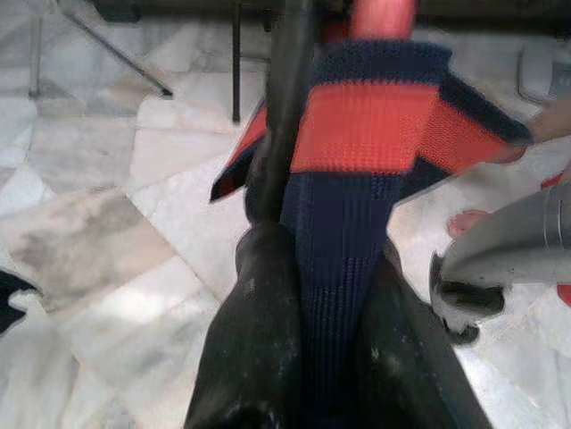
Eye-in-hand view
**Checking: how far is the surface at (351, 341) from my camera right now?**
6.4 centimetres from the camera.

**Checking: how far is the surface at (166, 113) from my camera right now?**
107.2 centimetres from the camera.

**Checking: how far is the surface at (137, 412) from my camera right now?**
71.9 centimetres from the camera.

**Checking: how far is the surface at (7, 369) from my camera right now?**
76.0 centimetres from the camera.

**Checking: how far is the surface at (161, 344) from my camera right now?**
77.6 centimetres from the camera.

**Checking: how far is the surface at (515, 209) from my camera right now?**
35.2 centimetres from the camera.

